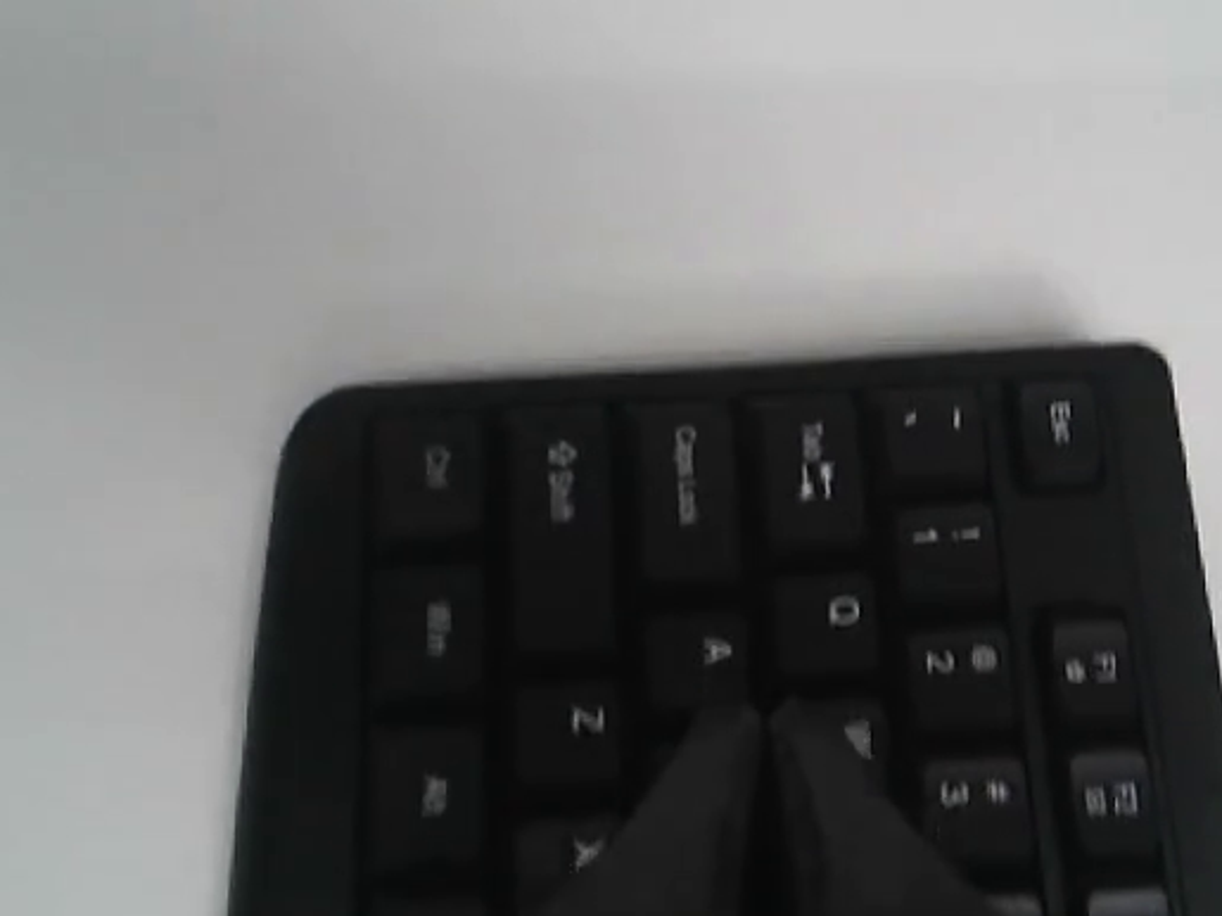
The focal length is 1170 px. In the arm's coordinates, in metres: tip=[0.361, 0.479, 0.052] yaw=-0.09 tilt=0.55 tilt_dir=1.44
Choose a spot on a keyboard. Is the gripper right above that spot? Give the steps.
Keyboard: pixel (943, 546)
Where the gripper would land: (738, 815)
Error right in the picture ~ 0.029 m
Error up in the picture ~ 0.040 m
Picture right, in the arm's axes = (cos(yaw), sin(yaw)) = (cos(-0.09), sin(-0.09)) = (0.996, -0.090)
Picture up, in the arm's axes = (-sin(yaw), cos(yaw)) = (0.090, 0.996)
Move = error right * picture right + error up * picture up = 0.029 * (0.996, -0.090) + 0.040 * (0.090, 0.996) = (0.032, 0.037) m
Target = tip + move = (0.361, 0.479) + (0.032, 0.037) = (0.393, 0.516) m
Distance to move = sqrt(0.032**2 + 0.037**2) = 0.049 m
Lined up (within 0.02 m)? 0.049 >= 0.02, so no
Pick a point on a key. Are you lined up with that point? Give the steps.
Key: pixel (556, 444)
Where the gripper would land: (738, 815)
Error right in the picture ~ -0.030 m
Error up in the picture ~ 0.055 m
Picture right, in the arm's axes = (cos(yaw), sin(yaw)) = (cos(-0.09), sin(-0.09)) = (0.996, -0.090)
Picture up, in the arm's axes = (-sin(yaw), cos(yaw)) = (0.090, 0.996)
Move = error right * picture right + error up * picture up = -0.030 * (0.996, -0.090) + 0.055 * (0.090, 0.996) = (-0.025, 0.057) m
Target = tip + move = (0.361, 0.479) + (-0.025, 0.057) = (0.336, 0.536) m
Distance to move = sqrt((-0.025)**2 + 0.057**2) = 0.062 m
Lined up (within 0.02 m)? 0.062 >= 0.02, so no
